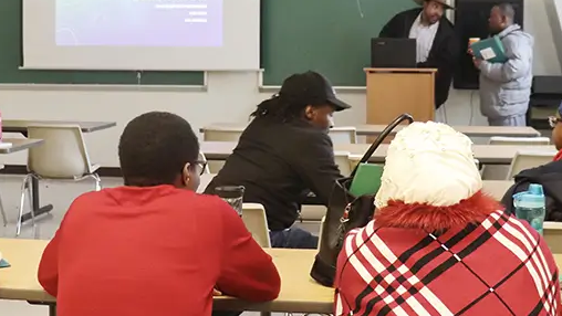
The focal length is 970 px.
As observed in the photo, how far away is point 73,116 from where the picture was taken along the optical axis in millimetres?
9511

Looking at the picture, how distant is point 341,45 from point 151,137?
694 cm

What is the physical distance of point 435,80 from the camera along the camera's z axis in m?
8.50

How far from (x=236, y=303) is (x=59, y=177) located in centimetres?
453

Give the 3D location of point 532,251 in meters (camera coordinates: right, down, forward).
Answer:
(0.44, 0.16, 1.74)

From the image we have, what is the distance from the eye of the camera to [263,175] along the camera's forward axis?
3.74 meters

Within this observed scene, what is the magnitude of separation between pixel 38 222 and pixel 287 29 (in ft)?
10.7

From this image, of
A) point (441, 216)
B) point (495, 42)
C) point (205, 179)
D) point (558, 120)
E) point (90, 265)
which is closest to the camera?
point (441, 216)

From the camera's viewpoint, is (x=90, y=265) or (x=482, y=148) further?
(x=482, y=148)

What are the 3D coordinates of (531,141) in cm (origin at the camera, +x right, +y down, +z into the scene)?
(150, -10, 590)

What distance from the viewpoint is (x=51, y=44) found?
934cm

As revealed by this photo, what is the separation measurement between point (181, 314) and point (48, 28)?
7682mm

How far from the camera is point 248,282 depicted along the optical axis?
224cm

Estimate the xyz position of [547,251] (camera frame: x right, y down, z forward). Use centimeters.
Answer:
(48, 17, 179)

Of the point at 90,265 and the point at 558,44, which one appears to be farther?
the point at 558,44

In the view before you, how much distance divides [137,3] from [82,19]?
57 cm

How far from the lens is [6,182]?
913cm

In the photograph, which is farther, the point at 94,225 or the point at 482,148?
the point at 482,148

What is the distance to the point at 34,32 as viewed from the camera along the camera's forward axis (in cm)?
934

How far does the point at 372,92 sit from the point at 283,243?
4.62 m

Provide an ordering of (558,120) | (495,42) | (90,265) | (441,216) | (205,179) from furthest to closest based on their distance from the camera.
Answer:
1. (495,42)
2. (205,179)
3. (558,120)
4. (90,265)
5. (441,216)

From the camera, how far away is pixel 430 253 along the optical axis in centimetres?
169

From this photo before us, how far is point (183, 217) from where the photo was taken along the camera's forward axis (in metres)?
2.11
